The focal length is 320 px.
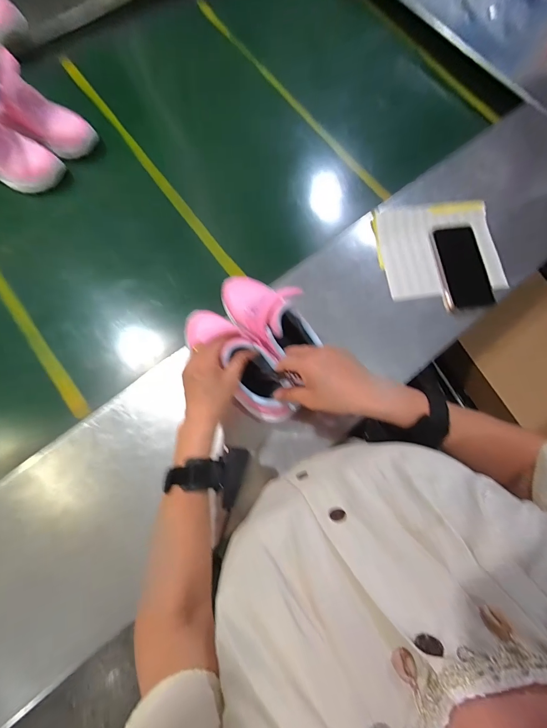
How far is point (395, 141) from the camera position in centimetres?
75.0

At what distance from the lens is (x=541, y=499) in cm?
25.3

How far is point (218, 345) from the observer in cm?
39.2

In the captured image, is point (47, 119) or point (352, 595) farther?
point (47, 119)

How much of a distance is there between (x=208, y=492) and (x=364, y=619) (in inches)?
9.48

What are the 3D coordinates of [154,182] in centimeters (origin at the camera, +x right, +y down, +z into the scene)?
(-22.8, -34.8, 61.4)

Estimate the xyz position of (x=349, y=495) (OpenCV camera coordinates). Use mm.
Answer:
(62, 107, 260)

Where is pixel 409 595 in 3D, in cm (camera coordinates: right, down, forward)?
(7.7, 13.2, 18.2)

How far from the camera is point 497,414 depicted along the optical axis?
643 millimetres

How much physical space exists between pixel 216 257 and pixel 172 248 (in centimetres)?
8.1

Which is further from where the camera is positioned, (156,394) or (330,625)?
(156,394)

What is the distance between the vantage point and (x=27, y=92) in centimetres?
54.8

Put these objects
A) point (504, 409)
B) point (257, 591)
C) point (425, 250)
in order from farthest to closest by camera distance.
point (504, 409), point (425, 250), point (257, 591)

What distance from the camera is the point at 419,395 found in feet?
1.136

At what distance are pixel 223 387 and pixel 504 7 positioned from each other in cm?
99.4

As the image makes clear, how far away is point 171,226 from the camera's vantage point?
0.590 m

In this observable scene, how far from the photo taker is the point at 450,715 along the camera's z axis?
135 millimetres

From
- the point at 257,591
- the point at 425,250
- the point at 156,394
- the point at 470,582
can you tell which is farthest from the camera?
the point at 425,250

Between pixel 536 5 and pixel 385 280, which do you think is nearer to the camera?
pixel 385 280

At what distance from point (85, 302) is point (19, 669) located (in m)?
0.556

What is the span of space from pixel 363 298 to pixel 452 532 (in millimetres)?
416

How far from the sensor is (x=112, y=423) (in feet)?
1.606

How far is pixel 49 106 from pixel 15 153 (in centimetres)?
10.9
